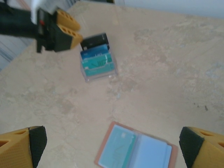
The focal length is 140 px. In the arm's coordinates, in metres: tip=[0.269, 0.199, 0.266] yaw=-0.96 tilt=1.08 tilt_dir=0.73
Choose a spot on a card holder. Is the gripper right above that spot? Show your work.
Card holder: pixel (150, 153)
Where the gripper would land: (138, 162)
Error right in the picture ≈ 0.027 m
Error up in the picture ≈ 0.016 m
Picture right, in the arm's axes = (cos(yaw), sin(yaw)) = (cos(-0.96), sin(-0.96)) = (0.574, -0.819)
Picture up, in the arm's axes = (-sin(yaw), cos(yaw)) = (0.819, 0.574)
Move = error right × picture right + error up × picture up = 0.027 × (0.574, -0.819) + 0.016 × (0.819, 0.574) = (0.029, -0.013) m
New position = tip + move = (0.269, 0.199) + (0.029, -0.013) = (0.298, 0.186) m
Distance to move = √(0.029² + (-0.013)²) = 0.032 m
Lined up (within 0.02 m)? 0.032 ≥ 0.02, so no
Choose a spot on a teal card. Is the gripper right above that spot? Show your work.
Teal card: pixel (120, 147)
Where the gripper would land: (138, 162)
Error right in the picture ≈ -0.037 m
Error up in the picture ≈ 0.032 m
Picture right, in the arm's axes = (cos(yaw), sin(yaw)) = (cos(-0.96), sin(-0.96)) = (0.574, -0.819)
Picture up, in the arm's axes = (-sin(yaw), cos(yaw)) = (0.819, 0.574)
Move = error right × picture right + error up × picture up = -0.037 × (0.574, -0.819) + 0.032 × (0.819, 0.574) = (0.005, 0.049) m
New position = tip + move = (0.269, 0.199) + (0.005, 0.049) = (0.274, 0.248) m
Distance to move = √(0.005² + 0.049²) = 0.049 m
Lined up (within 0.02 m)? 0.049 ≥ 0.02, so no
